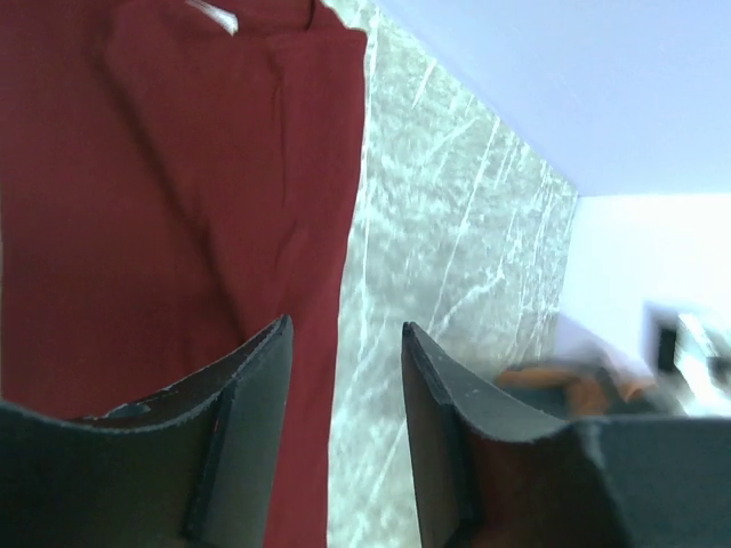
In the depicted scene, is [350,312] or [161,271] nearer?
[161,271]

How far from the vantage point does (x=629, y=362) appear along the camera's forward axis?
2.451 feet

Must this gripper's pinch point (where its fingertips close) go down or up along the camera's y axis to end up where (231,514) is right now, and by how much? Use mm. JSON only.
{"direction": "down", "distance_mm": 28}

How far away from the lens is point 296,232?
35.8 centimetres

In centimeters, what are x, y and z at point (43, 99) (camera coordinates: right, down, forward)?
(-16.8, -9.3, 23.1)

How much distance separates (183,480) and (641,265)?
0.86 metres

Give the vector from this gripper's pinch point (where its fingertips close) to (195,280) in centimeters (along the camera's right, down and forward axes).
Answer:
(-10.7, -1.5, 15.1)

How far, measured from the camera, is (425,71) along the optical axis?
463mm

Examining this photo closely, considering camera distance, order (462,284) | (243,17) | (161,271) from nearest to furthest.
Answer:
(161,271) < (243,17) < (462,284)

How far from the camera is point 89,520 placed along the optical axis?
4.8 centimetres

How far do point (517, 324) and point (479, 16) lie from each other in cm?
44.5

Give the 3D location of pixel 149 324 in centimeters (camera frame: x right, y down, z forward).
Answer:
(-13.6, 3.0, 28.2)

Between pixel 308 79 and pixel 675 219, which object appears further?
pixel 675 219

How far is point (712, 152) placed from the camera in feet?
1.83

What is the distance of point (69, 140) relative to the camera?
24.1 cm

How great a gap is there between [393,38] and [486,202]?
24.2cm

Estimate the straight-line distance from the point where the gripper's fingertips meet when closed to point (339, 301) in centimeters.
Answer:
25.2

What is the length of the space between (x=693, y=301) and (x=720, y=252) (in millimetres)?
84

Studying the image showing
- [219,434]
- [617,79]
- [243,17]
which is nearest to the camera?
[219,434]

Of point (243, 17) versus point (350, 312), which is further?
point (350, 312)

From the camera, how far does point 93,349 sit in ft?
0.85

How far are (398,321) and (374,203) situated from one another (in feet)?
0.42

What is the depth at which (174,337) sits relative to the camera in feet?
0.96

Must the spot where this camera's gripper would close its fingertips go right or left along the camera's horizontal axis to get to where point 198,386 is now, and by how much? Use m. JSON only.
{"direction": "left", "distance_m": 0.027}

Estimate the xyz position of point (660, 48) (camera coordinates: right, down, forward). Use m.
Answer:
(0.260, -0.200, 0.386)

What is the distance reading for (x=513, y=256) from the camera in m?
0.65

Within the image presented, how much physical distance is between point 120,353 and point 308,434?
17.9 centimetres
